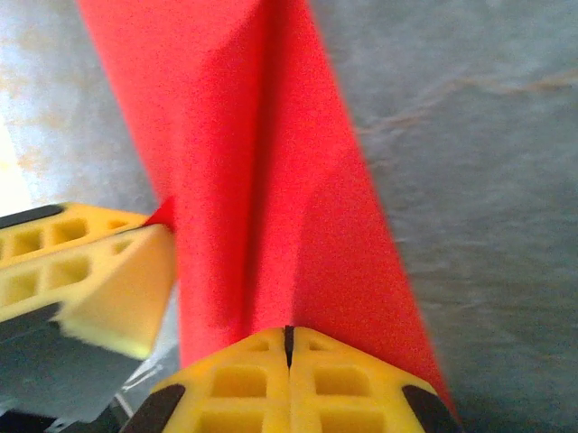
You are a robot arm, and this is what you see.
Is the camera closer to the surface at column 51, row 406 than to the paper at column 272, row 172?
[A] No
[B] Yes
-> [A]
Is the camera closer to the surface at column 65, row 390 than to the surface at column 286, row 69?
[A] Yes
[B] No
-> [B]
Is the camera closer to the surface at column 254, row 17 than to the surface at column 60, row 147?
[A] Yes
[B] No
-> [A]
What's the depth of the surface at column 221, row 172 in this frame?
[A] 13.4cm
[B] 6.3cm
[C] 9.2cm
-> [C]
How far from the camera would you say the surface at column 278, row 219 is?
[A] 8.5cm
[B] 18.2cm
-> [A]
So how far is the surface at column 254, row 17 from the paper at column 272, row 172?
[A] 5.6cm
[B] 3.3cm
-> [B]
